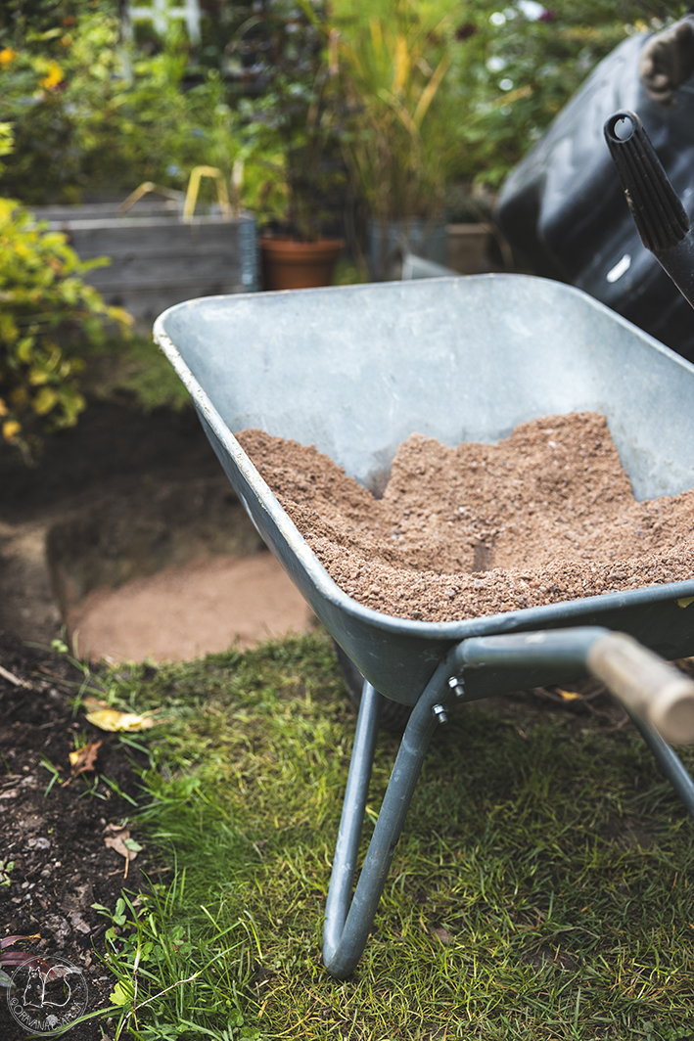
The wheelbarrow wheel or the terracotta plant pot: which one is farther away from the camera?
Answer: the terracotta plant pot
How far is the metal stand at (386, 831) from where the picture was taken? Answer in m.
Answer: 1.12 meters
Which lies at a shorter distance from the camera: the surface at (125, 520) or the surface at (415, 21)?
Answer: the surface at (125, 520)
camera to the surface at (144, 807) distance pls
Answer in m.
Answer: 1.43 meters
How far from the metal stand at (386, 831) is the terracotta plant pot at (298, 262)? Answer in m.
Answer: 1.99 meters
Along the viewing direction, how far away is the surface at (578, 355)? Answer in m.
Answer: 1.47 meters
Measure the wheelbarrow wheel at (355, 687) to the surface at (578, 355), straight line. Answer in m.
Answer: 0.63 meters
